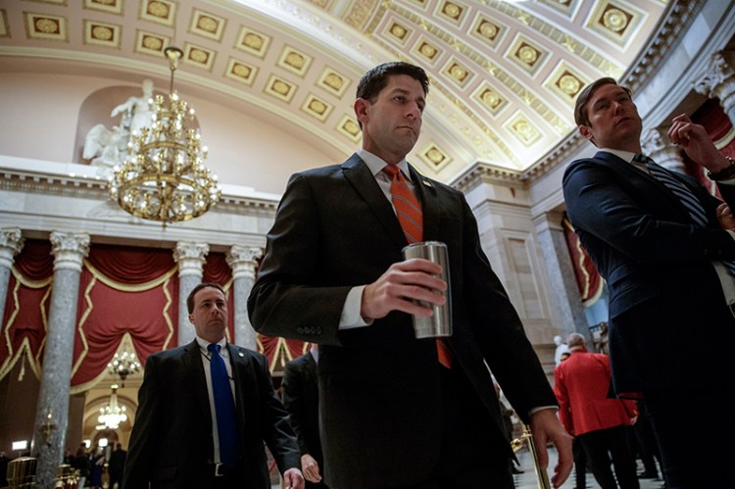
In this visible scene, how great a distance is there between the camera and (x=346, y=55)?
11.9 m

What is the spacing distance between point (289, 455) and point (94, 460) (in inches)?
449

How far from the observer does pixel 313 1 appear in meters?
11.7

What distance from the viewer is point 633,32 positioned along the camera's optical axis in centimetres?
914

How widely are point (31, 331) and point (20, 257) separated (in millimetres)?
1666

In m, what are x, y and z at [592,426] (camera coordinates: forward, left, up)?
(4.18, -1.86, -1.50)

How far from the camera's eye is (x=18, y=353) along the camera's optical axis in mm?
9797

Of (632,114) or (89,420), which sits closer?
(632,114)

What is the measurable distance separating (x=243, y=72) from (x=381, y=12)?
163 inches

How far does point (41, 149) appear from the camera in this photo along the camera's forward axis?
11.6m

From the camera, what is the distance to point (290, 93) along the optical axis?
45.1 feet

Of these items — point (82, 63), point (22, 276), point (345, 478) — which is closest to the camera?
point (345, 478)

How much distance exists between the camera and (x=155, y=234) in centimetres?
1148

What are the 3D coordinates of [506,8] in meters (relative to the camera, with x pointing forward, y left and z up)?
(10.20, -2.80, 4.76)

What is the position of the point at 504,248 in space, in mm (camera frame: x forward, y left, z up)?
(11391, -3078, -88)

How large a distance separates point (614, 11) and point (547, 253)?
504 cm

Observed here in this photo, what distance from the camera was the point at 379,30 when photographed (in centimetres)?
1171

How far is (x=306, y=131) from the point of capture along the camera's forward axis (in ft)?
47.2

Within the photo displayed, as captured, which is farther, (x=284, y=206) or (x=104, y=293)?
(x=104, y=293)

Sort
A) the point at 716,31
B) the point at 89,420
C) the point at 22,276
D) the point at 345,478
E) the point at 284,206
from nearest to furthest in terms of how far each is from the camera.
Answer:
1. the point at 345,478
2. the point at 284,206
3. the point at 716,31
4. the point at 22,276
5. the point at 89,420

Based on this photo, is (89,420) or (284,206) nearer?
(284,206)

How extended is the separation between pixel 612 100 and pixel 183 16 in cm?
1200

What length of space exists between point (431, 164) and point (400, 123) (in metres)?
12.2
